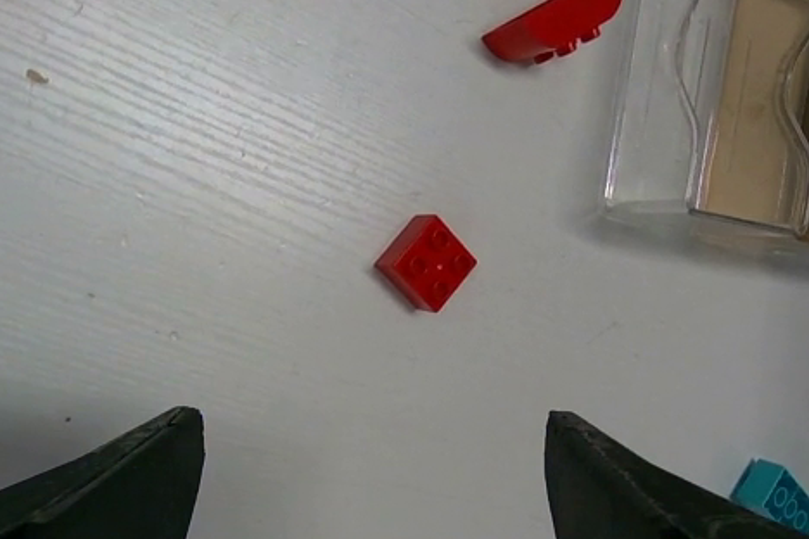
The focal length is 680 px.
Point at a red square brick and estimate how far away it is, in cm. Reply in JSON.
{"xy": [427, 261], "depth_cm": 30.0}
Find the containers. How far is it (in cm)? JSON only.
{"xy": [754, 101], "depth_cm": 40.4}
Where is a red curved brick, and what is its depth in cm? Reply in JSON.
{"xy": [555, 28], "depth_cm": 29.8}
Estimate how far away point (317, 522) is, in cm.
31.6
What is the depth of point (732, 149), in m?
0.40
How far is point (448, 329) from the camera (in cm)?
33.3
